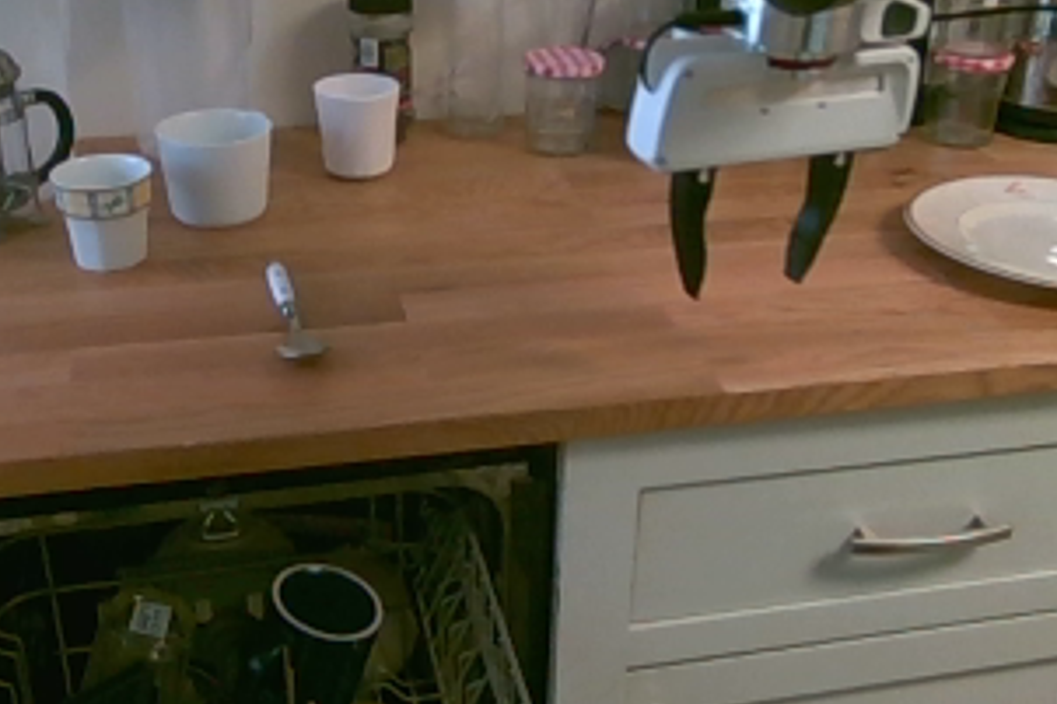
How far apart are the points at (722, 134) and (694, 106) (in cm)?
2.9
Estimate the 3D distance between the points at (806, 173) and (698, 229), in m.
0.094
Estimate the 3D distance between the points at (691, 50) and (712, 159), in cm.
7.3
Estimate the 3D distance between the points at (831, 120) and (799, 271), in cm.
11.4
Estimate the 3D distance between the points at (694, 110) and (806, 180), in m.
0.128
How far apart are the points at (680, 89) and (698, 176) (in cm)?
6.8
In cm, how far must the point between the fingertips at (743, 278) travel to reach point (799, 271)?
4.0
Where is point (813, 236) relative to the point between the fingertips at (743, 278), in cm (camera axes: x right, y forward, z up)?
4.5, -0.9, 2.8
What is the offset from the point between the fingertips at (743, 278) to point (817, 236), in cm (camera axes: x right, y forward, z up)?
4.8, -0.7, 2.8
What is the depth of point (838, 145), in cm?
91.2
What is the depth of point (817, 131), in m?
0.900
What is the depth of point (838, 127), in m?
0.905
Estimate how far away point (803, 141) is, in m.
0.900
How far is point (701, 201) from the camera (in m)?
0.900
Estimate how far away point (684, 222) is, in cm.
91.0
